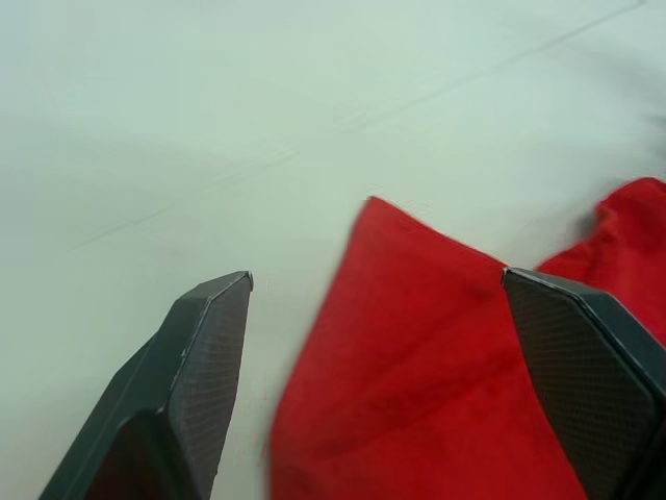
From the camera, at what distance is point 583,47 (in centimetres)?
28.3

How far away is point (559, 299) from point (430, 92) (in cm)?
17.1

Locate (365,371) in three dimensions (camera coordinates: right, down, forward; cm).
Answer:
(1.0, 3.7, 12.6)

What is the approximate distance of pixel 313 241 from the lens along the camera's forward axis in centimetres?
15.2

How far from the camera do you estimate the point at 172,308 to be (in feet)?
0.24

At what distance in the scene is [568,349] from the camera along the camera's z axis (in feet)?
0.24

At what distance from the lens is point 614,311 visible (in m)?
0.07

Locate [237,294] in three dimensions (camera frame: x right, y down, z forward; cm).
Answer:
(-2.4, 1.1, 10.2)

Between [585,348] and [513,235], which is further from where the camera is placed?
[513,235]

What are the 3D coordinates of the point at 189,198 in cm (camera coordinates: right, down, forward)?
(-5.3, -1.9, 15.1)

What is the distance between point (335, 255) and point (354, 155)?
54mm

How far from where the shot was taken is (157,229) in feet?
0.46

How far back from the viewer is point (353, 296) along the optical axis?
14.3 cm

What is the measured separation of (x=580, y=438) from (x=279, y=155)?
141mm

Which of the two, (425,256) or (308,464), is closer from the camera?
(308,464)

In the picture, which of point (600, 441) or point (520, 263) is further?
point (520, 263)

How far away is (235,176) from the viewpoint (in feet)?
0.53

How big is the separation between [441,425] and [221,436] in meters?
0.07

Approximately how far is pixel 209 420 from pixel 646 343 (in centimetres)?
7.1

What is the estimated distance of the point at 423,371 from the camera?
12.9 cm

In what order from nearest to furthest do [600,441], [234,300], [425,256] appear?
[600,441]
[234,300]
[425,256]

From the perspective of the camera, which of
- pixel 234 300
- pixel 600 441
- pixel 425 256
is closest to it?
pixel 600 441
